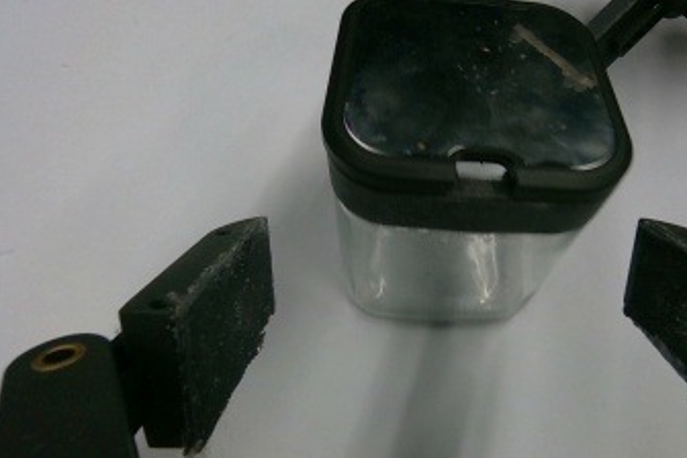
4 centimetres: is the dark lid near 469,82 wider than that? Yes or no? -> yes
